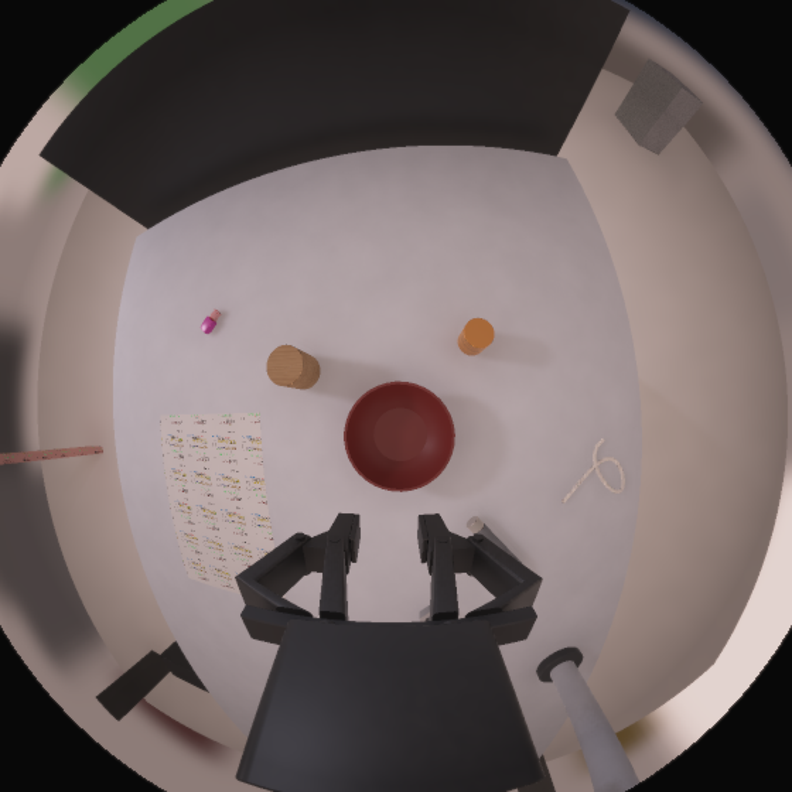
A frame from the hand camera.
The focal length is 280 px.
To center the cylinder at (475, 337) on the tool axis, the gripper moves 91mm to the right and 106mm up.
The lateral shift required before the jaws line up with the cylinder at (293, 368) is 100mm to the left.
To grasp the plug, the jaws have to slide left.
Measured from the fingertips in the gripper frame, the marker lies 110mm to the right, 114mm down and 158mm forward.
